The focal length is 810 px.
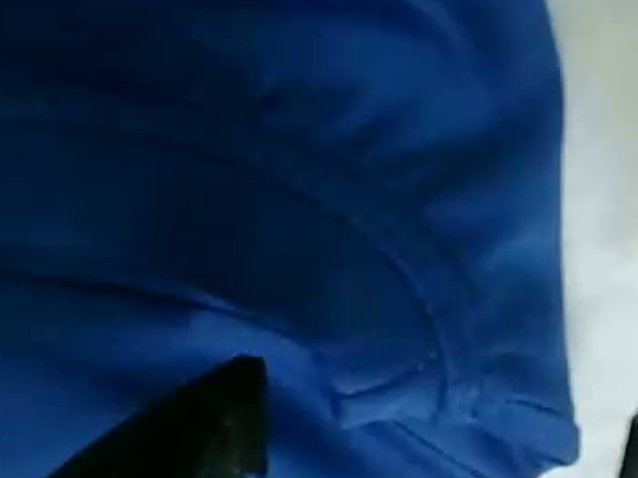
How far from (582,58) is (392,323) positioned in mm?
51

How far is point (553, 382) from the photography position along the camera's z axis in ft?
0.47

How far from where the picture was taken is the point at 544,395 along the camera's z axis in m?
0.14

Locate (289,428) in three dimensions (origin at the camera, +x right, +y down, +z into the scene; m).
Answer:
(-0.005, 0.034, 0.144)

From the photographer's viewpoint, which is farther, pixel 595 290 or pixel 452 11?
pixel 595 290

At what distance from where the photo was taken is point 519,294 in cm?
13.9

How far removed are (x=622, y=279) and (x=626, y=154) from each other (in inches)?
0.90

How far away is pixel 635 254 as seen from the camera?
5.53 inches

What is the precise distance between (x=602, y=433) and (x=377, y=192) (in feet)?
0.22

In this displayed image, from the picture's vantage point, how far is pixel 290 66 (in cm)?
12.2

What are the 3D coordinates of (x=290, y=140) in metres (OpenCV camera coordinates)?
(-0.004, -0.015, 0.127)

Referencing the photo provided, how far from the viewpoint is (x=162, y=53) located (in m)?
0.12

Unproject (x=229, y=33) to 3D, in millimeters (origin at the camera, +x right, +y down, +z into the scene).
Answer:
(-13, -30, 120)

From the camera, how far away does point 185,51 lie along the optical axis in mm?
121

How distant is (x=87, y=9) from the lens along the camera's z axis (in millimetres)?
117

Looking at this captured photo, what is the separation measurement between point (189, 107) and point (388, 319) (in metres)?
0.05

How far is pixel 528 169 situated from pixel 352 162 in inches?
1.11

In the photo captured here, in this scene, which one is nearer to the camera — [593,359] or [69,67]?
[69,67]

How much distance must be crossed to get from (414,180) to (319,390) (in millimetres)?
40

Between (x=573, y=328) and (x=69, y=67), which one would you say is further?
(x=573, y=328)

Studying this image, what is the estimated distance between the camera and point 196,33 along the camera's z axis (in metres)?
0.12
